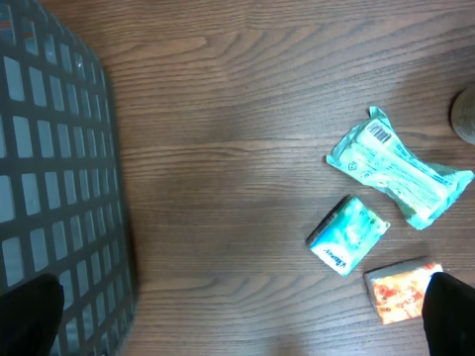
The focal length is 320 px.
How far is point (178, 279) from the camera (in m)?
0.395
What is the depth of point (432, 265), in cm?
33.4
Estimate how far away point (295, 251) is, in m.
0.376
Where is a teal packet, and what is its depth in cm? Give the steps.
Location: (425, 186)
Opposite edges: (350, 130), (451, 205)
Apparent span = √((451 - 350)² + (205 - 130)²) = 126 px
Physical span ≈ 12.5 cm
Depth = focal length × physical span / apparent span = 320 × 12.5 / 126 = 31.7 cm
